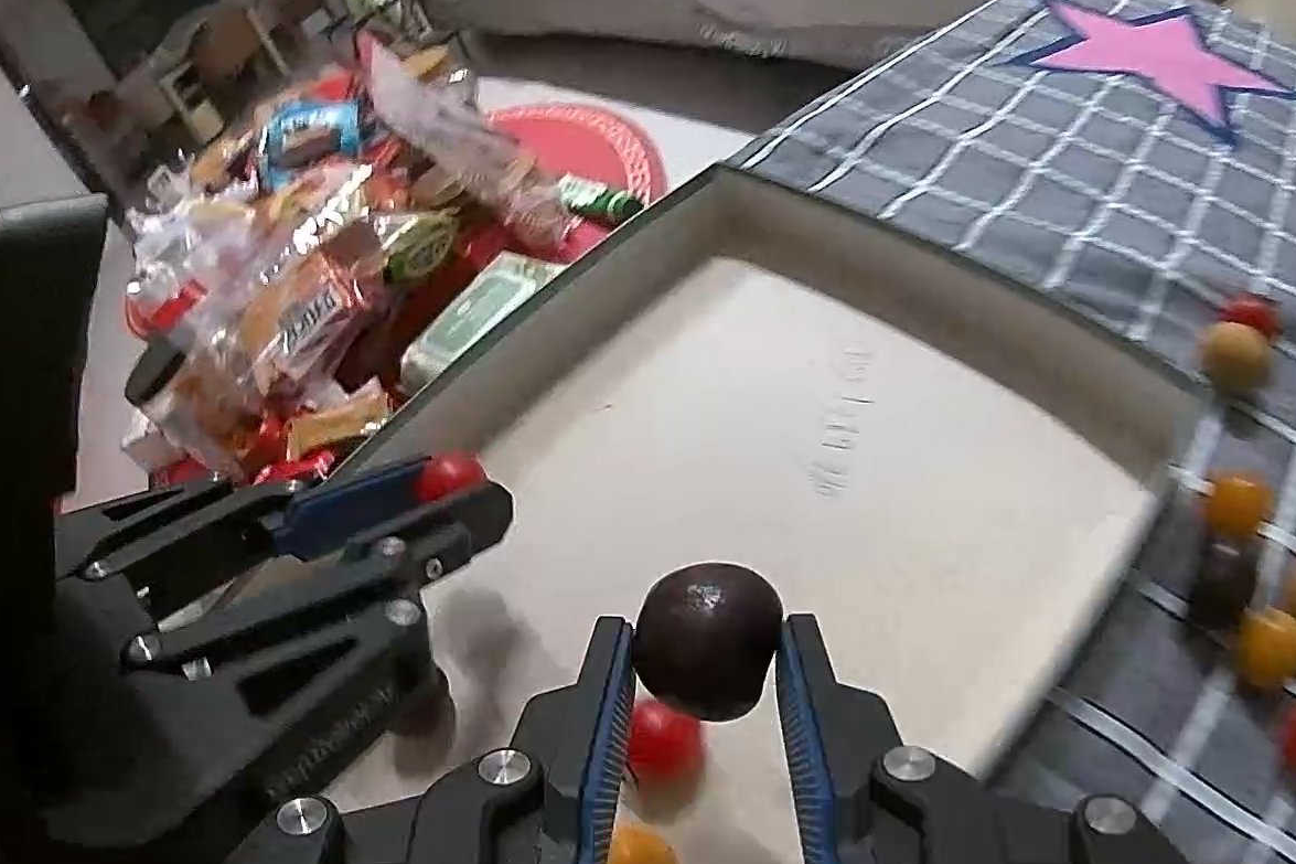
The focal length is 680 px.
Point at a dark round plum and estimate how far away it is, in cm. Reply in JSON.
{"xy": [708, 622], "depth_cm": 11.3}
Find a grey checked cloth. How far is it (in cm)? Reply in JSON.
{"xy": [1156, 727], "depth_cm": 14.3}
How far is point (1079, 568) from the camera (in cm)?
17.0
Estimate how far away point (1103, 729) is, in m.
0.147
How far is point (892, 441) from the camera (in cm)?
20.8
